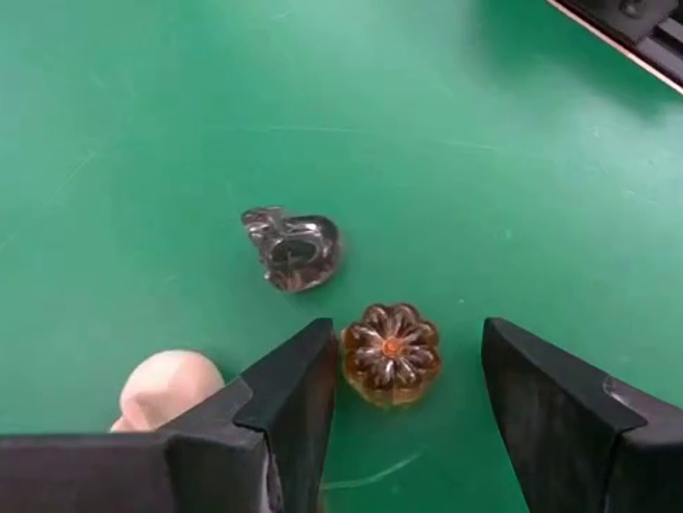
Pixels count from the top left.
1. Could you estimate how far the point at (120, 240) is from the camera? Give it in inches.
5.0 in.
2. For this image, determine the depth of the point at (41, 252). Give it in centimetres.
12.7 cm.
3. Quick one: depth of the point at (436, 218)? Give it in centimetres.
11.9 cm.
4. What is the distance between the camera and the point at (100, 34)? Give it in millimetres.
156 mm.
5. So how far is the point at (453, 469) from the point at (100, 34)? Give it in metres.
0.168 m.
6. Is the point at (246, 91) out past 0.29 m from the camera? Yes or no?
No.
